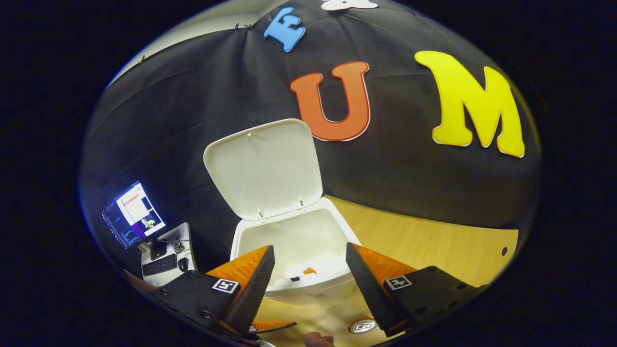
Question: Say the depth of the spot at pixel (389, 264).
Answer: 8.9 cm, roughly.

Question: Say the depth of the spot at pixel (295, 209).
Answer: 30.9 cm, roughly.

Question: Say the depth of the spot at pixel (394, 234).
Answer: 45.5 cm, roughly.

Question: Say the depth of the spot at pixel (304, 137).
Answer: 26.4 cm, roughly.

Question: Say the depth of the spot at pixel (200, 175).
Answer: 72.0 cm, roughly.

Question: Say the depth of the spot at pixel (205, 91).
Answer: 48.9 cm, roughly.

